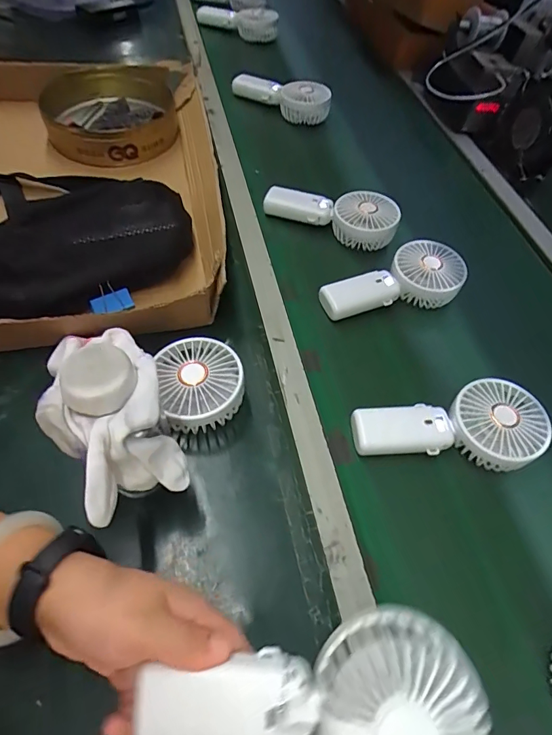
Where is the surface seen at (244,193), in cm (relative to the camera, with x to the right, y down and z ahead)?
(-4.8, -26.4, 64.3)

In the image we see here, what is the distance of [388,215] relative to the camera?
0.570 metres

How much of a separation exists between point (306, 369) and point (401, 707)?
1.000 feet

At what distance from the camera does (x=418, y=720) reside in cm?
21.2

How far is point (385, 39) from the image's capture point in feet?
3.533

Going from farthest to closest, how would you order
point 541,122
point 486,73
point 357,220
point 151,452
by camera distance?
point 486,73 → point 541,122 → point 357,220 → point 151,452

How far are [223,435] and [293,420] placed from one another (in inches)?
2.75

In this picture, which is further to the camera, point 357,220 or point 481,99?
point 481,99

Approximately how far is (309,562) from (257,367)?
7.53 inches

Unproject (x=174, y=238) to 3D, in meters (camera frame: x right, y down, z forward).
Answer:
(-0.116, -0.147, 0.485)

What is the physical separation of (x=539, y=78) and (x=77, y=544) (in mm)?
909

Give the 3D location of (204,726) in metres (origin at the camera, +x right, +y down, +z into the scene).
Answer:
(-0.038, 0.194, 0.229)

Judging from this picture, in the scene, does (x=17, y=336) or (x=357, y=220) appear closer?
(x=17, y=336)

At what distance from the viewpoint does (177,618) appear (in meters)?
0.239

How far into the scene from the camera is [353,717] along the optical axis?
0.710 ft

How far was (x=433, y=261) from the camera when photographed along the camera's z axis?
1.702 ft

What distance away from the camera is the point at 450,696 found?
214 millimetres

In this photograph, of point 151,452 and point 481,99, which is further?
point 481,99

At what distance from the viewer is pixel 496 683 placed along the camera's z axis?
33.2cm

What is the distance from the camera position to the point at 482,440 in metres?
0.394

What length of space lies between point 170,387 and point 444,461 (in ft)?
0.887

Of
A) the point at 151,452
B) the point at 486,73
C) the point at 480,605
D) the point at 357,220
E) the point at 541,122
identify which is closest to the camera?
the point at 151,452

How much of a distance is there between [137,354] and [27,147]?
1.771ft
